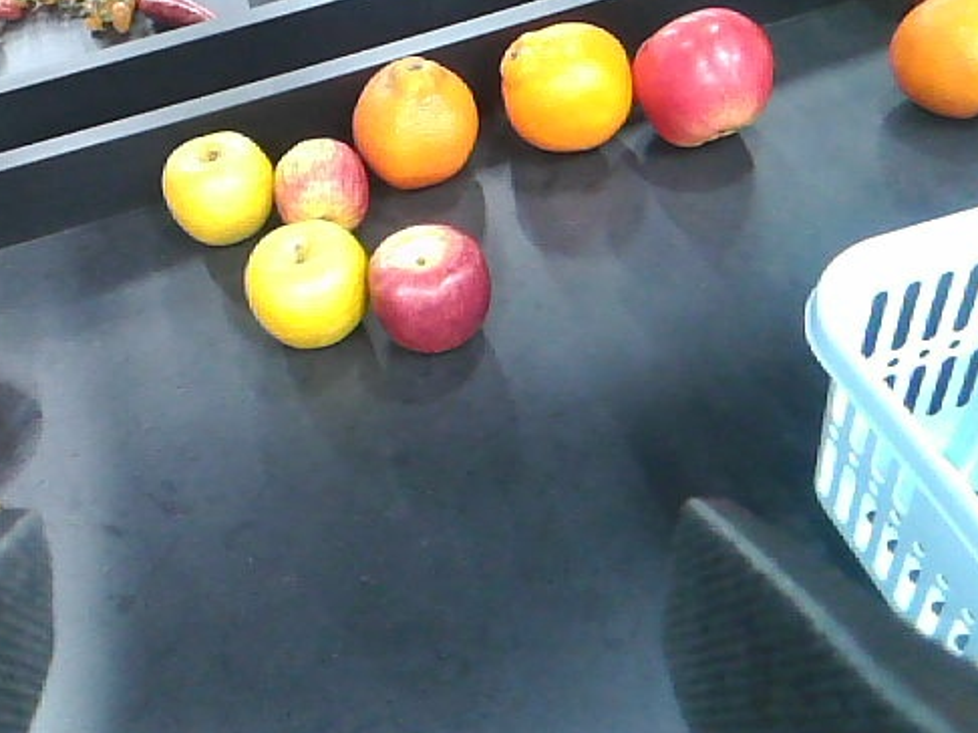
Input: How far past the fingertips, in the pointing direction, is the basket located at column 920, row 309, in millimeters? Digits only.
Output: 323
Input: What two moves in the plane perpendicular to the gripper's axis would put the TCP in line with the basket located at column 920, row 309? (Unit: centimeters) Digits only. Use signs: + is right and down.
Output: 25.9, 9.2
